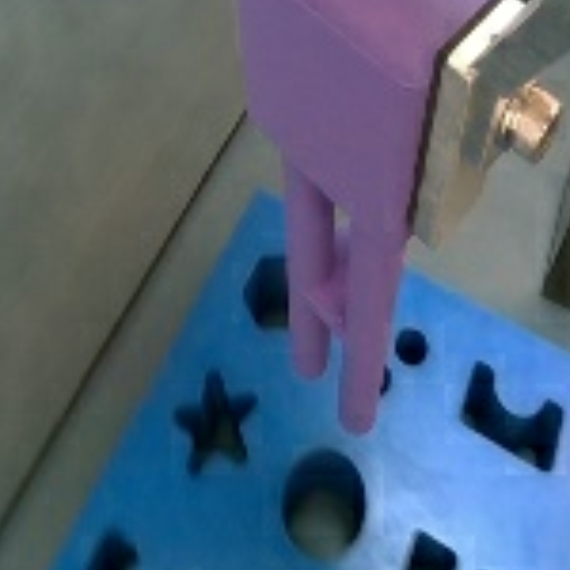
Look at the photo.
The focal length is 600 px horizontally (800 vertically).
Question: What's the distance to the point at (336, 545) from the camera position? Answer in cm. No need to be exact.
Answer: 33 cm

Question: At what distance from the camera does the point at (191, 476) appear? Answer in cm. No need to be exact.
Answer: 31 cm

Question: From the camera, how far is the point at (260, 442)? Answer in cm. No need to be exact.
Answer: 31 cm

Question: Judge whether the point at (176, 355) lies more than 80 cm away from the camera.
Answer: No

